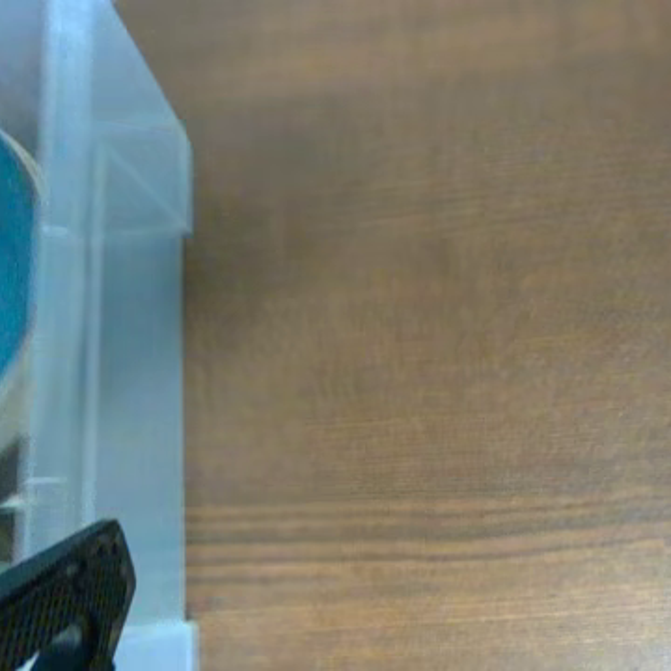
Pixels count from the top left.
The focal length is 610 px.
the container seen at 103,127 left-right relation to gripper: Left
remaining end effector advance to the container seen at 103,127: 18 cm
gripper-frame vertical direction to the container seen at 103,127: Up
